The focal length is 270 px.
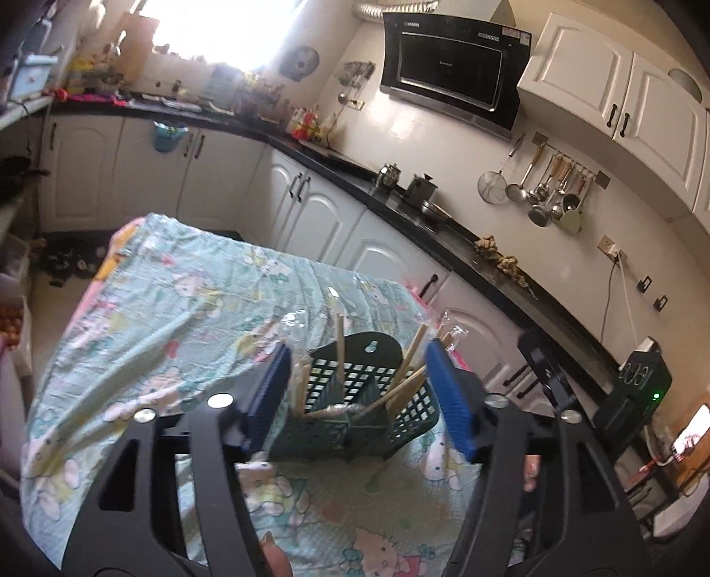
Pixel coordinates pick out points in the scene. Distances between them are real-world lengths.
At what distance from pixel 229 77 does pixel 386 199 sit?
1.438 meters

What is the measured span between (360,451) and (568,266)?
47.59 inches

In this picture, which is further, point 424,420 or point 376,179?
point 376,179

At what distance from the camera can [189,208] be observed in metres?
1.269

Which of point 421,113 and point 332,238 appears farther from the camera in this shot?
point 421,113

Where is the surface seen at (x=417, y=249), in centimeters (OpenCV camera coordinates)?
(20.1, -10.8, 86.0)

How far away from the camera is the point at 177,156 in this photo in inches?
40.48

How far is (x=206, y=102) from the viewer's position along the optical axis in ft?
4.048

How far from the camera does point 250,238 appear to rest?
4.932 ft

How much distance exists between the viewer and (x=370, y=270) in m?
0.985

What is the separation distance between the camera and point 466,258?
2.700 ft

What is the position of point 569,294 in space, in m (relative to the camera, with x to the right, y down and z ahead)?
(0.981, 0.054, 0.971)

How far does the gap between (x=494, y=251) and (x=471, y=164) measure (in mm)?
495

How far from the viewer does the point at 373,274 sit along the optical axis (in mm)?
977

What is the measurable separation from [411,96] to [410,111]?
0.107 m

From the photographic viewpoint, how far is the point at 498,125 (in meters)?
1.017

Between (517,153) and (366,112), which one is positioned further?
(366,112)
